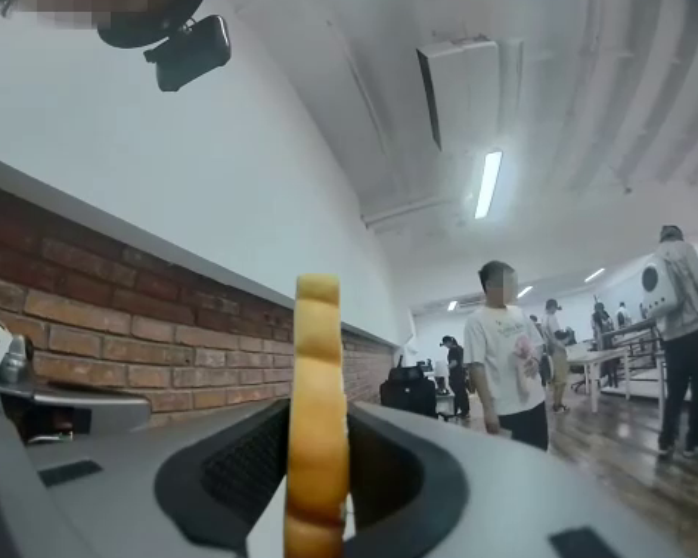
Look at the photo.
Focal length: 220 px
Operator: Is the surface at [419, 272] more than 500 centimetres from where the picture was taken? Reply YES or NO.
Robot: NO.
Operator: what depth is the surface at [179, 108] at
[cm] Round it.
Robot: Approx. 43 centimetres.
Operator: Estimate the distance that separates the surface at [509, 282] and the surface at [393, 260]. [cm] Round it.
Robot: Approx. 256 centimetres.
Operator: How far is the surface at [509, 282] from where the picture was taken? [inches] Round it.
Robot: Approx. 47 inches.
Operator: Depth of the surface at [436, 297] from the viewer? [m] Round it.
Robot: Approx. 3.47 metres.
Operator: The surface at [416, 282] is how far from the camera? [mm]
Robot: Approx. 3583 millimetres.
